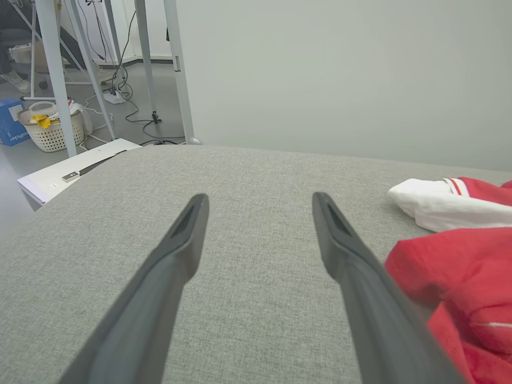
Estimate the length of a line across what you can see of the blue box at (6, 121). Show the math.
Actual size: about 19.1 cm
Opposite edges: (0, 101), (14, 144)
Apparent size = sqrt((14 - 0)^2 + (144 - 101)^2) = 45 px
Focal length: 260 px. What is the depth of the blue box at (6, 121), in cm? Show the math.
Distance from the camera = focal length * actual size / apparent size = 260 * 19.1 / 45 = 110.4 cm
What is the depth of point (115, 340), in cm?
5.5
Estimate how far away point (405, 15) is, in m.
0.429
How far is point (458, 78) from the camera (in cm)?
45.7
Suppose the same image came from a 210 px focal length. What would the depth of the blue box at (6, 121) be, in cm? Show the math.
Distance from the camera = focal length * actual size / apparent size = 210 * 19.1 / 45 = 89.1 cm
